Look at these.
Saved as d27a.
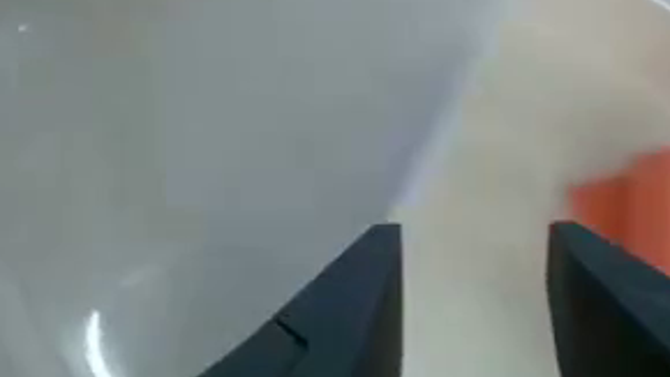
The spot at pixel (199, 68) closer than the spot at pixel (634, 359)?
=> No
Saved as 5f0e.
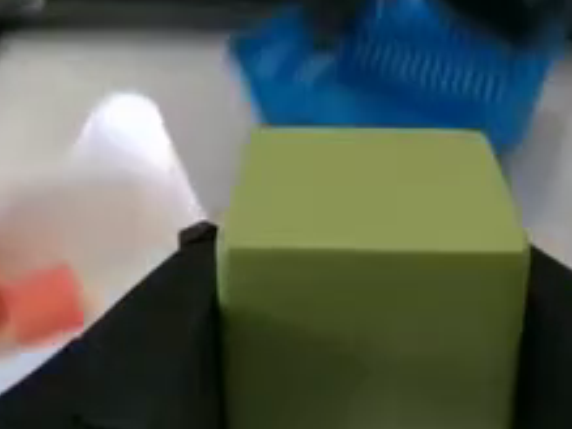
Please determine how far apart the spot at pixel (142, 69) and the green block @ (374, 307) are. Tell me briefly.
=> Best guess: 19.7 in.
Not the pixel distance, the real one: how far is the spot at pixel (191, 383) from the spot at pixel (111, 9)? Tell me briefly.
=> Around 22.1 in, point to point.
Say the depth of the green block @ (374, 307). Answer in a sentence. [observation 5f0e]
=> It's roughly 3.4 in from the lens.
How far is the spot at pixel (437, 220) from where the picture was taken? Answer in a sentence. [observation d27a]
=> The spot at pixel (437, 220) sits about 10.8 in away.
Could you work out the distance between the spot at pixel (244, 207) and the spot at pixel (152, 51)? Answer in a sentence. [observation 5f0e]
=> I'd say 19.9 in.
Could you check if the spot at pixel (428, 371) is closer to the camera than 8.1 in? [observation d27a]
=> No
